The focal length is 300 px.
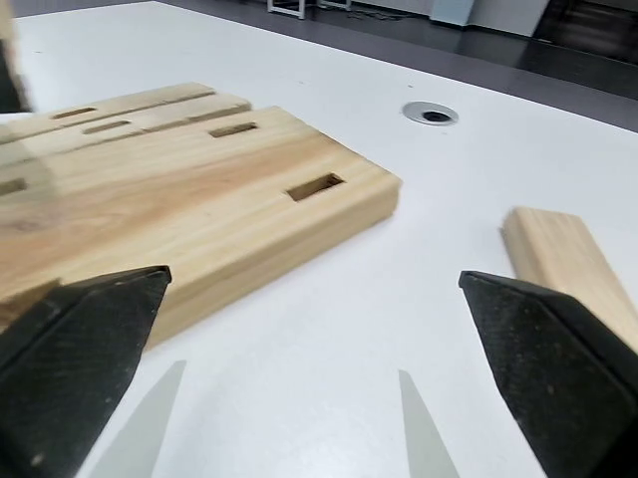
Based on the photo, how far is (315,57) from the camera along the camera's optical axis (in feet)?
1.429

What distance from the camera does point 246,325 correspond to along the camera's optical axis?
0.449 feet

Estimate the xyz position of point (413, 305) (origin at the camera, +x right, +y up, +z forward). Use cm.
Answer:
(4.8, -2.4, 15.1)

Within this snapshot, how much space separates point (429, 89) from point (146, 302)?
15.97 inches

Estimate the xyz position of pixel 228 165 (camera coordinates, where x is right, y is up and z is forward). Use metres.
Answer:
(-0.054, 0.055, 0.184)

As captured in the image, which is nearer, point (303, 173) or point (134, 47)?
point (303, 173)

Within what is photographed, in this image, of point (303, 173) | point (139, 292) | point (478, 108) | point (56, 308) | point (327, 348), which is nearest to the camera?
point (56, 308)

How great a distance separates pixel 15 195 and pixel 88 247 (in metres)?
0.066

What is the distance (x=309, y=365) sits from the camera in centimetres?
12.8

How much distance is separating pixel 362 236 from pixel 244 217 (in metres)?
0.070

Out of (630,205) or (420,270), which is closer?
(420,270)

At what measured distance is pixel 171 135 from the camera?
0.679 ft

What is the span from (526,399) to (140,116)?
28.1 centimetres

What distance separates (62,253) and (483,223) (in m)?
0.229

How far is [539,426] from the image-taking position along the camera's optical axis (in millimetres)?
65

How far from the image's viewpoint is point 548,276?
14.4 centimetres

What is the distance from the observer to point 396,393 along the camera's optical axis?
4.82 inches

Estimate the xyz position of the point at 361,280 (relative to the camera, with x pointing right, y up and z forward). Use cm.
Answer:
(2.3, -1.2, 15.8)

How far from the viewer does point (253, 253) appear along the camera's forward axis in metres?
0.138

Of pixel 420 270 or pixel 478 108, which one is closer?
pixel 420 270

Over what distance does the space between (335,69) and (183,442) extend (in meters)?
0.437

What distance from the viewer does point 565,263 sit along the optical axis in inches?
5.87

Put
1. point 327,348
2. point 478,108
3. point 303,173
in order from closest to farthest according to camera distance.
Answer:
point 327,348, point 303,173, point 478,108
